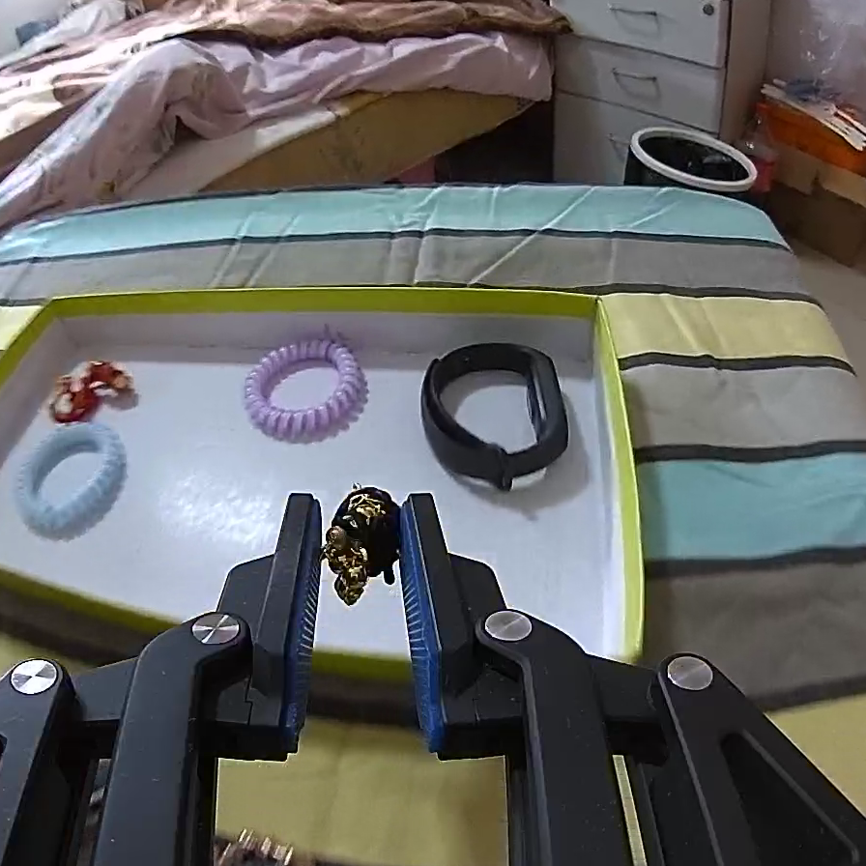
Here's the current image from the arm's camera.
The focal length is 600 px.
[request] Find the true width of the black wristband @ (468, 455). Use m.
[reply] The black wristband @ (468, 455) measures 0.052 metres across.
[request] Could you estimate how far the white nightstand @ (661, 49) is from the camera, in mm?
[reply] The distance from the camera to the white nightstand @ (661, 49) is 912 millimetres.
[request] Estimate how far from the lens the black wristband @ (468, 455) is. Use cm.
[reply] The black wristband @ (468, 455) appears at a camera distance of 20.3 centimetres.
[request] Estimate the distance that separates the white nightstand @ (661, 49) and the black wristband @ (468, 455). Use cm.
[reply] Measured in 3D, the distance from the white nightstand @ (661, 49) to the black wristband @ (468, 455) is 109.9 centimetres.
